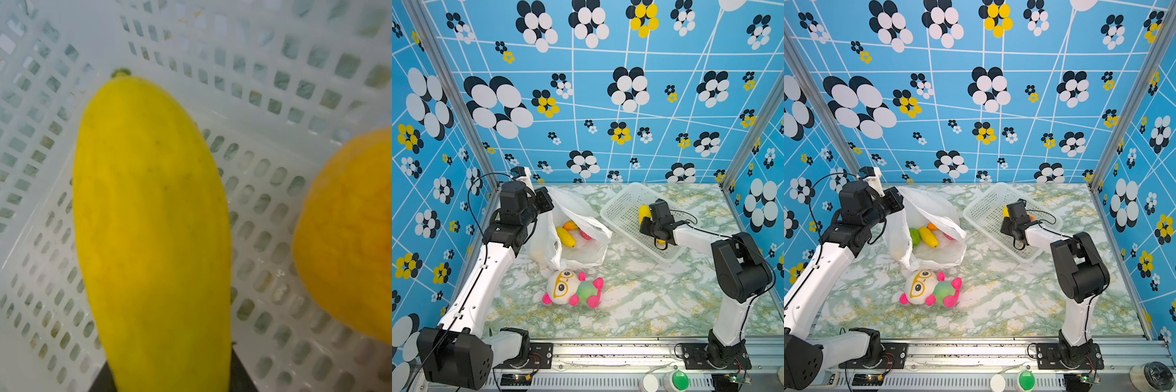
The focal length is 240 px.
(1) What's the z-distance of the long yellow fruit seen at (x=152, y=228) from the camera, in cm? Roughly is fine. Write numbers in words.
Solution: six centimetres
(2) up or down, gripper frame, gripper line to the long yellow fruit seen at (x=152, y=228), how far
(Unit: cm) Roughly is fine. Write numbers in words.
Solution: up six centimetres
